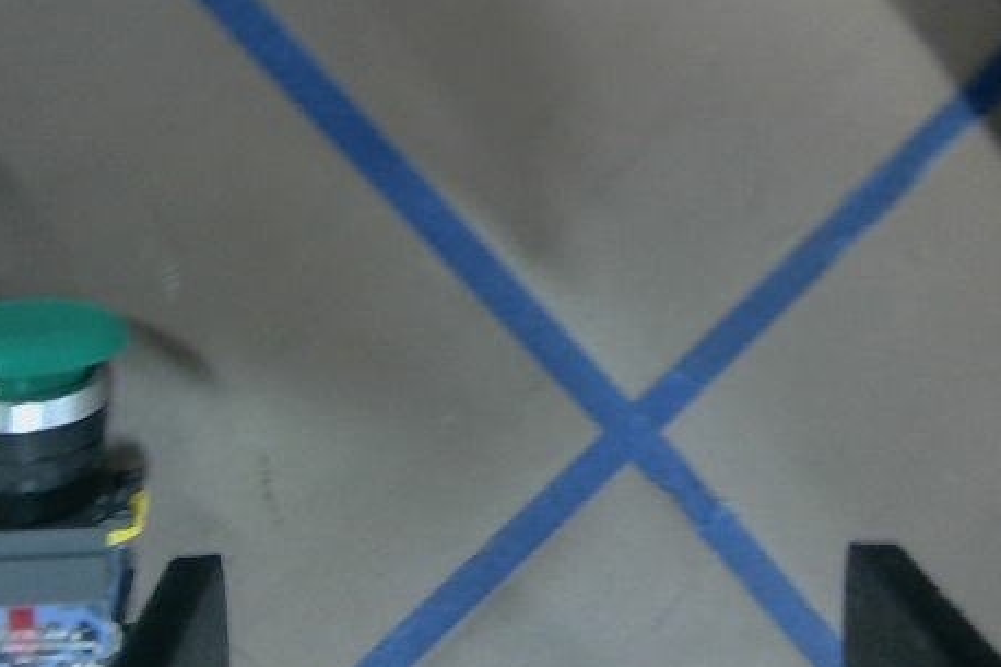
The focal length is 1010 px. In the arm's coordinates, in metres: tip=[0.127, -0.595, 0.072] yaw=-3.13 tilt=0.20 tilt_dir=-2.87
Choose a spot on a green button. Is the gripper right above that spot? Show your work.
Green button: pixel (12, 348)
Spot straight below the gripper: (441, 438)
Offset right in the picture ≈ -0.086 m
Offset up in the picture ≈ 0.032 m
Picture right, in the arm's axes = (cos(yaw), sin(yaw)) = (cos(-3.13), sin(-3.13)) = (-1.000, -0.012)
Picture up, in the arm's axes = (-sin(yaw), cos(yaw)) = (0.012, -1.000)
Move = offset right × picture right + offset up × picture up = -0.086 × (-1.000, -0.012) + 0.032 × (0.012, -1.000) = (0.086, -0.031) m
New position = tip + move = (0.127, -0.595) + (0.086, -0.031) = (0.213, -0.626) m
Length of the move = √(0.086² + (-0.031)²) = 0.091 m
Lined up (within 0.02 m)? 0.091 ≥ 0.02, so no
